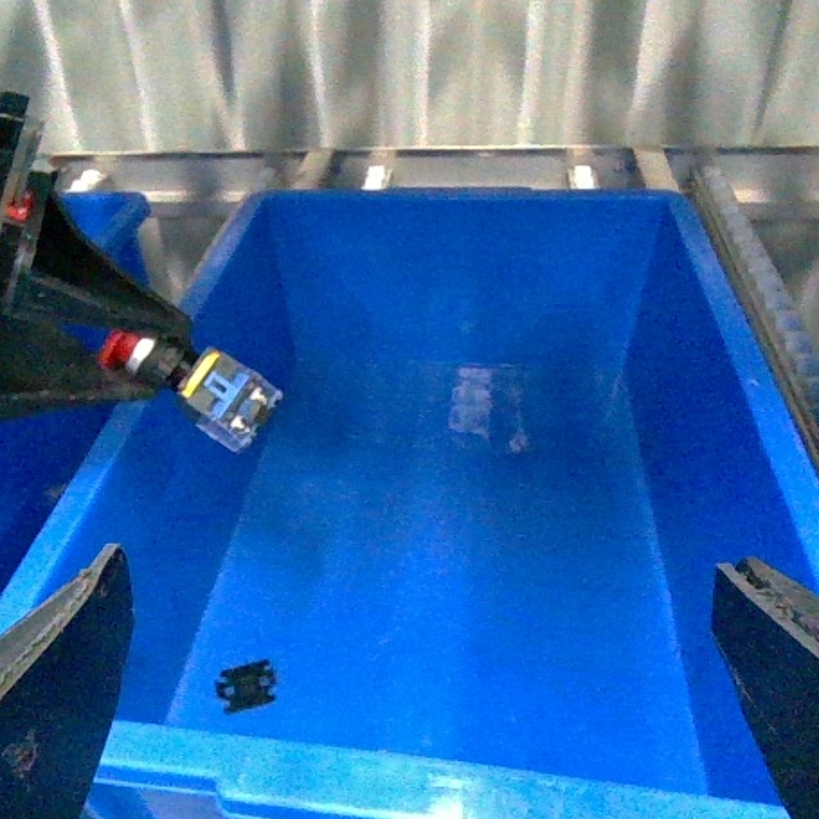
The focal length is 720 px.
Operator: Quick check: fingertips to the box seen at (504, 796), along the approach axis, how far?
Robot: 60 millimetres
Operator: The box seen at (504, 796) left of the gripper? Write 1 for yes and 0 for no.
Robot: 0
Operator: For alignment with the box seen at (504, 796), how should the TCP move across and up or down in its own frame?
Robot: right by 37 millimetres, then down by 146 millimetres
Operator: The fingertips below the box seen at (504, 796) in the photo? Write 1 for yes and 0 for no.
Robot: 0
